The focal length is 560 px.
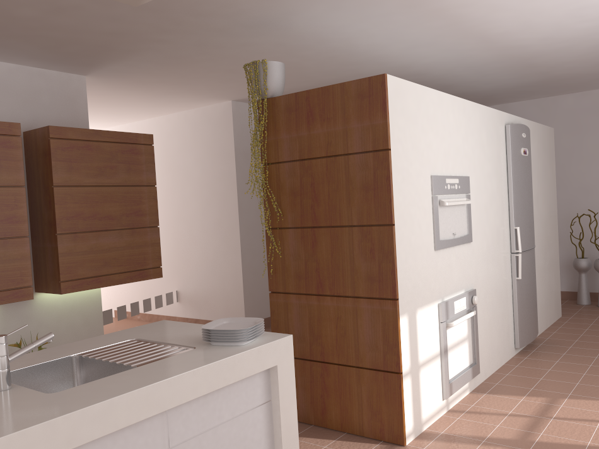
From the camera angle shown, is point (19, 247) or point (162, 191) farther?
point (162, 191)

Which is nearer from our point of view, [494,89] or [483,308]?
[483,308]

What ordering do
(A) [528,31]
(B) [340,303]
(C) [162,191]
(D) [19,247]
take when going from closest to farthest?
(B) [340,303] < (D) [19,247] < (A) [528,31] < (C) [162,191]

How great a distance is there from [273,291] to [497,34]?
248 cm

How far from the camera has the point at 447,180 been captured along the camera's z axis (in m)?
3.54

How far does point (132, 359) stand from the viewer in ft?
6.84

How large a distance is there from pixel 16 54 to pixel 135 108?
2.21m

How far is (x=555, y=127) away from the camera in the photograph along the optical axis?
6.81m

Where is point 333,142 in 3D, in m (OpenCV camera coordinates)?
(0.19, -0.47, 3.16)

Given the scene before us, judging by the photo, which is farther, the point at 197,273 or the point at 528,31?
the point at 197,273

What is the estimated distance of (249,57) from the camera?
432 centimetres

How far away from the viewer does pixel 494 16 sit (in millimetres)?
3663

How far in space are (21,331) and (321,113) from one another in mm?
2764

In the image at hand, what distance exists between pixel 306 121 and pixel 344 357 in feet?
4.55

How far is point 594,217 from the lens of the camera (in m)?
6.33

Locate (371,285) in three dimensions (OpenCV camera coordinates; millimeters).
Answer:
(397, 335, 3067)

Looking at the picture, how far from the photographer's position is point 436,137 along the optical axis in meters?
3.44

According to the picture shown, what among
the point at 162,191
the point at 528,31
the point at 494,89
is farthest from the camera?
the point at 162,191

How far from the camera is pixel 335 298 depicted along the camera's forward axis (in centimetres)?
322

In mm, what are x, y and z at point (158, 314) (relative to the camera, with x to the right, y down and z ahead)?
(-1735, 1115, 6910)

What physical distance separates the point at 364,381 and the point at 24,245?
96.1 inches

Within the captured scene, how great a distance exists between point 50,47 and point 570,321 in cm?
528

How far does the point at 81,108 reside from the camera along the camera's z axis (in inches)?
180
